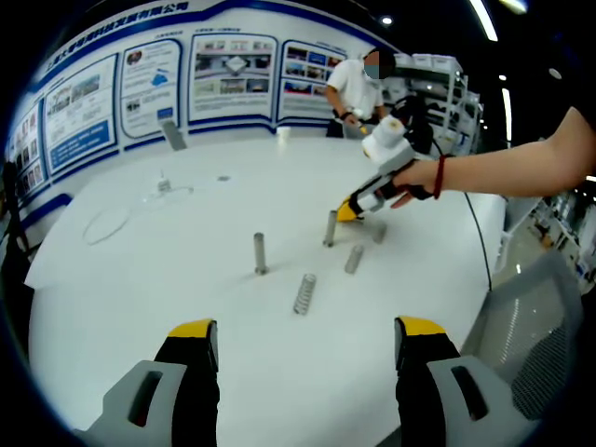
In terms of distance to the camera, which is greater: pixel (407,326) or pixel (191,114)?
Pixel (191,114)
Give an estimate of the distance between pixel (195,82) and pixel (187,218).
77.8 in
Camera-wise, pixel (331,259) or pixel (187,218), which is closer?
Pixel (331,259)
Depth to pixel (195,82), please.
53.5 in
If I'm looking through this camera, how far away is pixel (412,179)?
9.9 in
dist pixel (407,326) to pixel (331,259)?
7.6 in
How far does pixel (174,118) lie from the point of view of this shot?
58.1 in
